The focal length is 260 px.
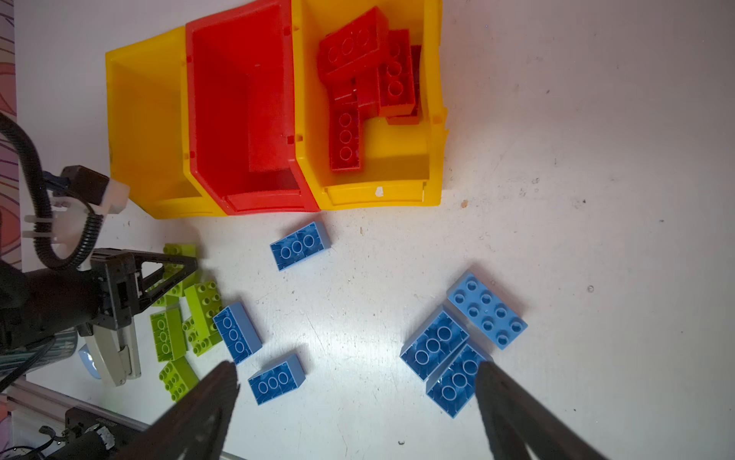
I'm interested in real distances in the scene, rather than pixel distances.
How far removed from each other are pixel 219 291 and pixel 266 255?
0.294ft

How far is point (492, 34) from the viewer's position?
0.809ft

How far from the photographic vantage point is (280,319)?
1.069 feet

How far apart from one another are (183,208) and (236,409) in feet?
0.86

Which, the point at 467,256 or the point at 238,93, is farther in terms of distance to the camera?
the point at 238,93

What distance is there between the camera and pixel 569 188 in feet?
0.76

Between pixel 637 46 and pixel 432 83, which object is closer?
pixel 432 83

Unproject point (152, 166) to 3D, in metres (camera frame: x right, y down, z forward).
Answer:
(-0.260, -0.075, 0.334)

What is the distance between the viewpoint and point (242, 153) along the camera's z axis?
318 mm

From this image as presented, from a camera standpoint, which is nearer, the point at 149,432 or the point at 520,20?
the point at 149,432

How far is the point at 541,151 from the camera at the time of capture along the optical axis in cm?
23.7

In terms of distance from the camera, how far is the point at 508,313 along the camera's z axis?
0.759 feet

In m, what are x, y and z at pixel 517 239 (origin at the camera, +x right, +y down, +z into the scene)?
(0.156, 0.010, 0.245)

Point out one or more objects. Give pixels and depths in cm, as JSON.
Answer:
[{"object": "blue legos", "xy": [433, 344], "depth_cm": 25.6}]

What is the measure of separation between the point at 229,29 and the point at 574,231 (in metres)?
0.37

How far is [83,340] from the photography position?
45.0 centimetres

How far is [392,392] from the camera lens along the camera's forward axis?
0.28 m

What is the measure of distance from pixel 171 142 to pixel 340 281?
296 mm
